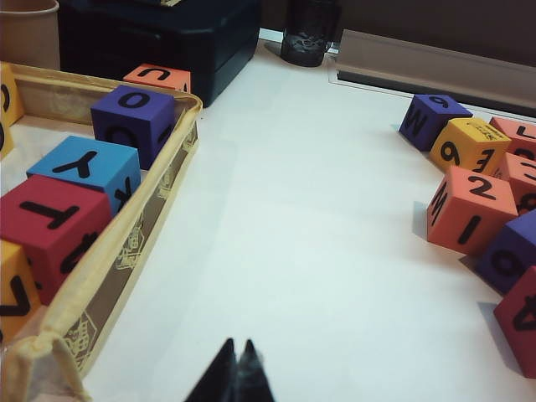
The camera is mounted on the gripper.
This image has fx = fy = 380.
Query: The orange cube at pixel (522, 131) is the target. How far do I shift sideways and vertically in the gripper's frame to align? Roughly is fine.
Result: 28cm right, then 6cm down
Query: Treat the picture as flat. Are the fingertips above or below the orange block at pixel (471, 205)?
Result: below
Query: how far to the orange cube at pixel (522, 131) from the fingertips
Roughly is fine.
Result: ~45cm
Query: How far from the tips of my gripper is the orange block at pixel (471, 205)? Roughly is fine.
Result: ~26cm
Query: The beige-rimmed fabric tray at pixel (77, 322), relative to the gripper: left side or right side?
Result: left
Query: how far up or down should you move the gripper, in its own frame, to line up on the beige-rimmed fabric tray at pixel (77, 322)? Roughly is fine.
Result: 6cm down
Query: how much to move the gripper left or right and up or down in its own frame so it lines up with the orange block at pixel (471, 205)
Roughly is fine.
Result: 16cm right, then 7cm down
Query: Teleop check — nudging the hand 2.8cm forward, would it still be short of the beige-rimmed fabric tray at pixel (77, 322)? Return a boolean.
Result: true
